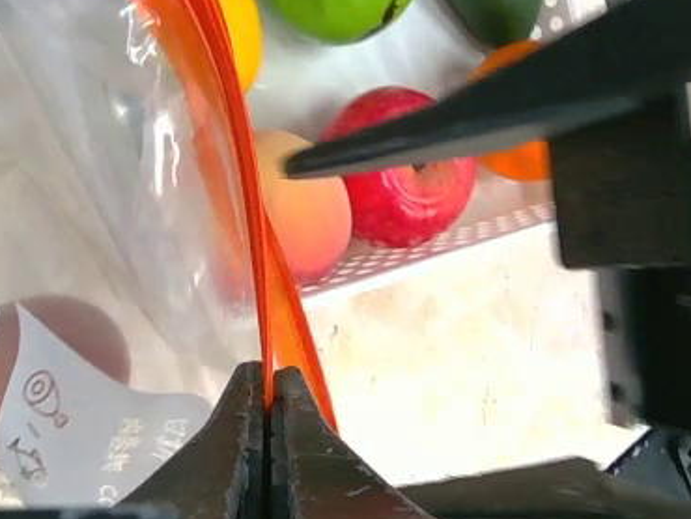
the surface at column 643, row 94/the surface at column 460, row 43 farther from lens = the surface at column 460, row 43
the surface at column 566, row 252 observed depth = 20.6 cm
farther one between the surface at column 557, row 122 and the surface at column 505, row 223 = the surface at column 505, row 223
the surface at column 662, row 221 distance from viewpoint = 17.4 cm
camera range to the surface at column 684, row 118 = 16.4 cm
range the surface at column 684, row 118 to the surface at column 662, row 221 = 2.3 cm
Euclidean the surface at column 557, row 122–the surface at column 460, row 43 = 31.9 cm
